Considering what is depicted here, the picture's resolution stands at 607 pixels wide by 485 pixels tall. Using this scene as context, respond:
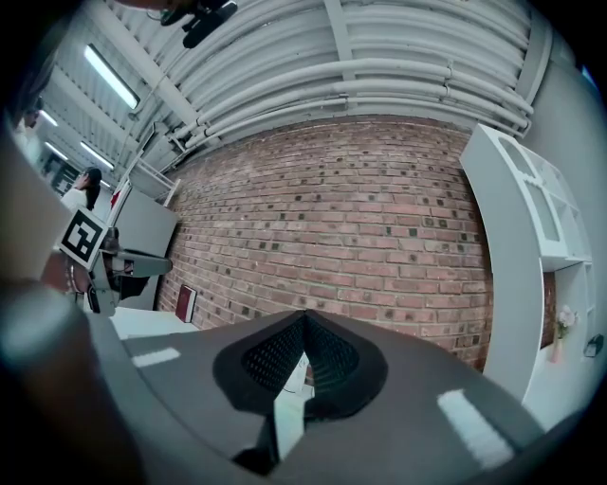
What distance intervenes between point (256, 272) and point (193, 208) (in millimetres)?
996

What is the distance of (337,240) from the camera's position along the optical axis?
0.643m

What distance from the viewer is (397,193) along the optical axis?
0.632 m

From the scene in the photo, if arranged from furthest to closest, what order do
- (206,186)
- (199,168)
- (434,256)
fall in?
(199,168) > (206,186) > (434,256)

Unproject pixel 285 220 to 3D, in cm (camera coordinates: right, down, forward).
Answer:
(-11.3, -10.1, 76.2)

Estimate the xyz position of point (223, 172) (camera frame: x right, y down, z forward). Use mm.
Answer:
(-777, -622, 1169)

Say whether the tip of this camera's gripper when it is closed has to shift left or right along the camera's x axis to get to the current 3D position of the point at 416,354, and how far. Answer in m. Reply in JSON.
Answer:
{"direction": "right", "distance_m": 0.057}

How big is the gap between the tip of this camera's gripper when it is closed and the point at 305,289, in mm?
526

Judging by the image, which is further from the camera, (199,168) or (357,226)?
(199,168)

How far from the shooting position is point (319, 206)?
0.733 m

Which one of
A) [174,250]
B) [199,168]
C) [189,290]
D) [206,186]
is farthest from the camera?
[199,168]

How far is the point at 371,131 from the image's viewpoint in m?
0.843

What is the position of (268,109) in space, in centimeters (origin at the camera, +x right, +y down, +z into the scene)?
(-34.0, -118.7, 102.2)

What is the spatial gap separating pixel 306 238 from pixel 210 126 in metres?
1.823

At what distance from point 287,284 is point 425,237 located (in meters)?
0.657

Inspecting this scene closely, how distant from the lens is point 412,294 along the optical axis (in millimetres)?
473

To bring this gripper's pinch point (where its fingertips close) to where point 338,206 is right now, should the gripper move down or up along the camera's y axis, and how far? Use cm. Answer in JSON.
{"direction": "up", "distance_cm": 21.9}

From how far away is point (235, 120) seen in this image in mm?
1094

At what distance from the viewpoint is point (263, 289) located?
659mm

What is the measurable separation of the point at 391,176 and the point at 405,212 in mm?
230

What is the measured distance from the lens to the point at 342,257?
23.96 inches

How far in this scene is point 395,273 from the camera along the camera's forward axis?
1.712ft

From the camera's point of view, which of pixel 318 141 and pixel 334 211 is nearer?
pixel 334 211

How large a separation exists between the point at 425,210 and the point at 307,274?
0.637 meters

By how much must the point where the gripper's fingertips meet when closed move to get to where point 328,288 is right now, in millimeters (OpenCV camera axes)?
(102, 155, 473)

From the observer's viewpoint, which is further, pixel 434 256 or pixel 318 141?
pixel 318 141

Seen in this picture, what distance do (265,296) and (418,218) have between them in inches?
32.04
